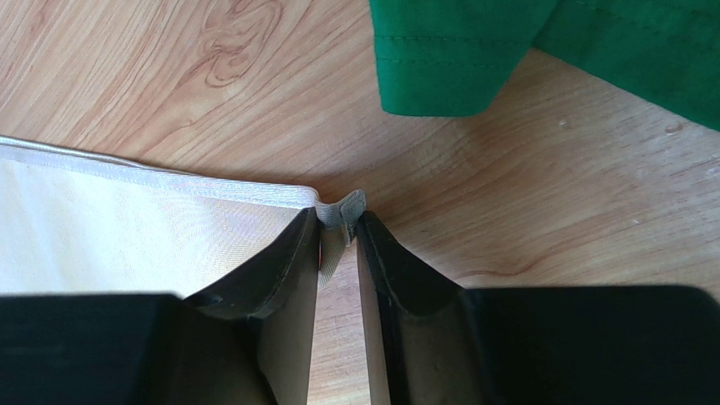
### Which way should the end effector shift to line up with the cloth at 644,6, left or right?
Right

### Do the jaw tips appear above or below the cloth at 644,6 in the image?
Below

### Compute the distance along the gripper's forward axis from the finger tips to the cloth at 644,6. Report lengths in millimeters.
Around 7 millimeters

